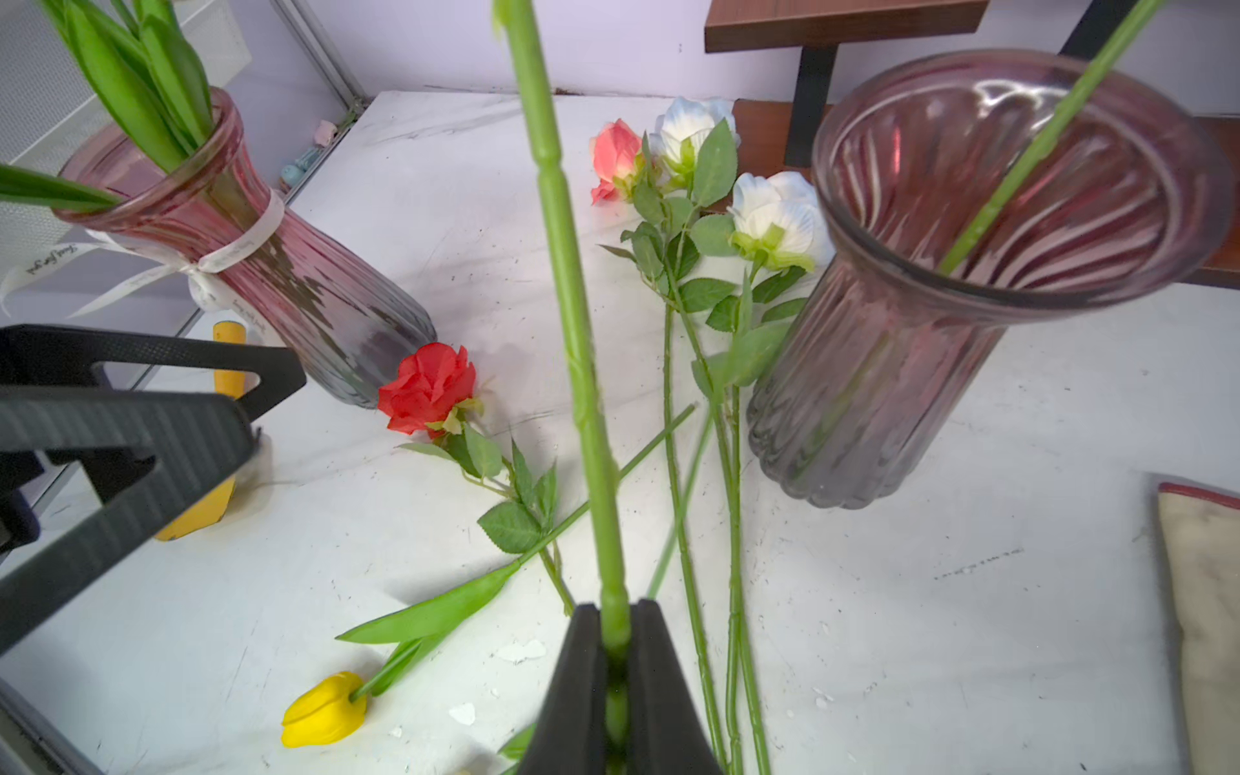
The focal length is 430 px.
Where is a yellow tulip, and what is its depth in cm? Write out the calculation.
Position in the image: (320, 719)
Endpoints: (309, 691), (341, 739)
Span in the image = √((341 − 309)² + (739 − 691)²) = 58 px
True span ≈ 3.4 cm
Depth = focal length × true span ÷ span in the image = 430 × 3.4 ÷ 58 = 25.2 cm
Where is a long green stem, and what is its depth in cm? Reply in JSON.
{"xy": [1087, 84], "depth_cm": 12.5}
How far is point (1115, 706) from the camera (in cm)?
22.3
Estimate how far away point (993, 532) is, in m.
0.265
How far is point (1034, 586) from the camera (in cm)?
25.0
